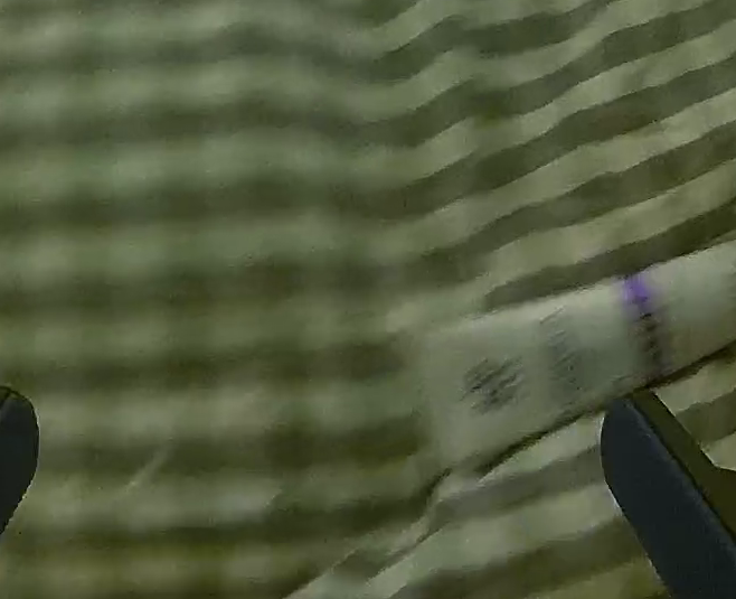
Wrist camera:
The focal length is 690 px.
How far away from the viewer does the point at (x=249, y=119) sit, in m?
0.15 meters or so.
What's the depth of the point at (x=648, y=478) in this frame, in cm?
Around 10 centimeters.
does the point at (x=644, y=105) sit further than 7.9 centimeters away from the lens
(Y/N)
Y
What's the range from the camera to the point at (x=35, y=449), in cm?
It's 10 centimeters away.
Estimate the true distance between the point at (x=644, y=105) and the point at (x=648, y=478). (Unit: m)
Estimated: 0.11 meters.
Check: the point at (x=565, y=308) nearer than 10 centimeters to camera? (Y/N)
N
